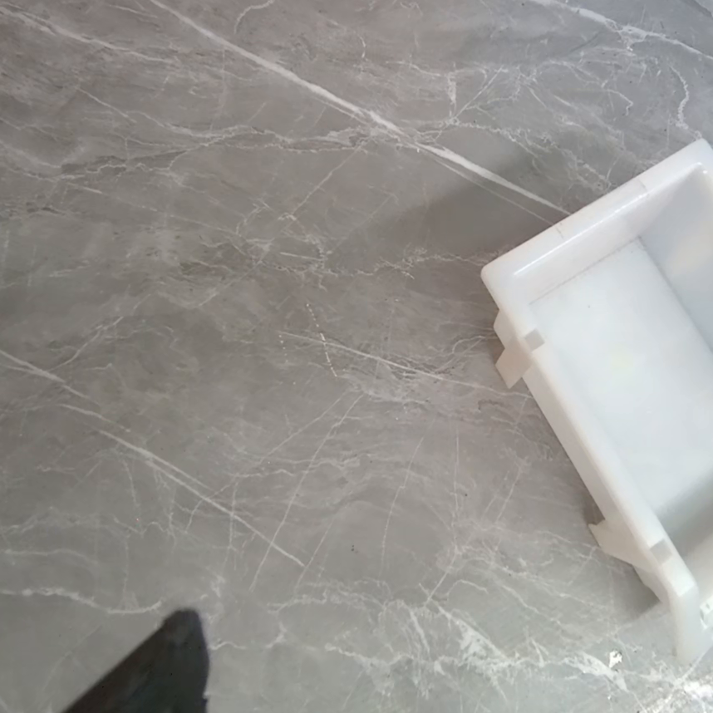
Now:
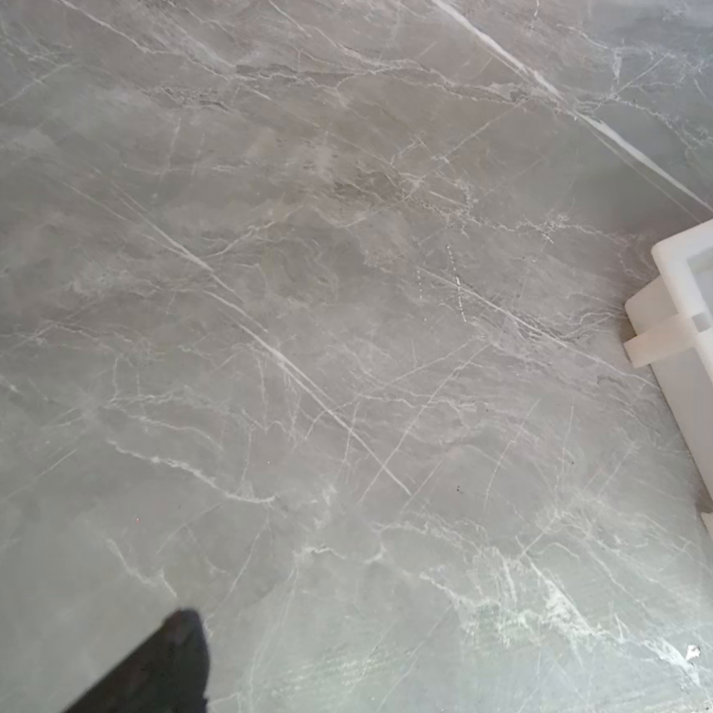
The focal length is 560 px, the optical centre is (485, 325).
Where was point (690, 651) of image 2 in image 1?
[613, 658]
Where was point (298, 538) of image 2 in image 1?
hidden
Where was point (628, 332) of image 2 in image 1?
[497, 353]
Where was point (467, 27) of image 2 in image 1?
[295, 81]
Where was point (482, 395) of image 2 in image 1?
[363, 448]
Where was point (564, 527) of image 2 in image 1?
[467, 562]
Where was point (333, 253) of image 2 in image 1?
[189, 336]
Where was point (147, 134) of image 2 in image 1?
out of view
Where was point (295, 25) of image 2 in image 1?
[117, 113]
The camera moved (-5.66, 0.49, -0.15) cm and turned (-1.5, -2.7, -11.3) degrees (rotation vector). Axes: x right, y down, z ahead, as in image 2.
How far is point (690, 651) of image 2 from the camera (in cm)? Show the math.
Match in image 1: (613, 658)
Lens distortion: small, but non-square pixels can throw off triangulation
Depth by eye ≈ 27.7 cm
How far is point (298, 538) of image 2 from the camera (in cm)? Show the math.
Match in image 1: hidden, so can't triangulate
Depth by eye ≈ 27.1 cm
